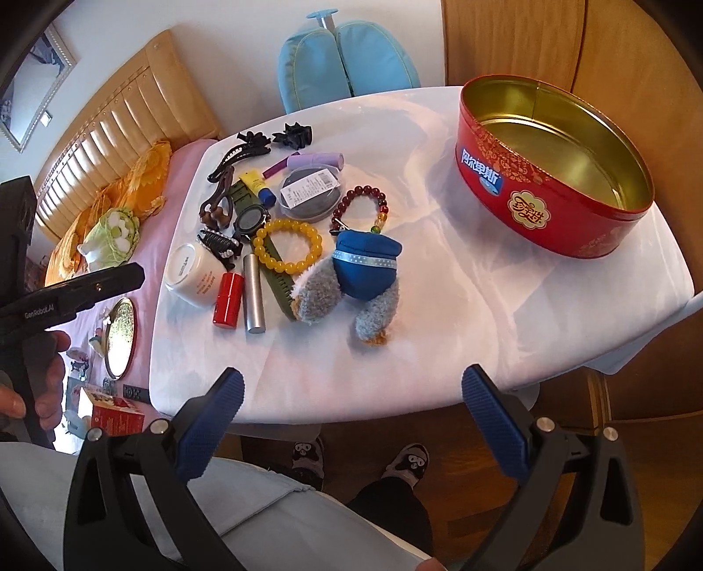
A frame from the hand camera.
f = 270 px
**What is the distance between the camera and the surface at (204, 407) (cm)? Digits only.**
7.5

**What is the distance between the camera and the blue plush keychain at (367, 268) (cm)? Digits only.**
20.1

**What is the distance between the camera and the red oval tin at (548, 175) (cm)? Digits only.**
15.8

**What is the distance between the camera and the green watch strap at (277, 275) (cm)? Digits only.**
26.5

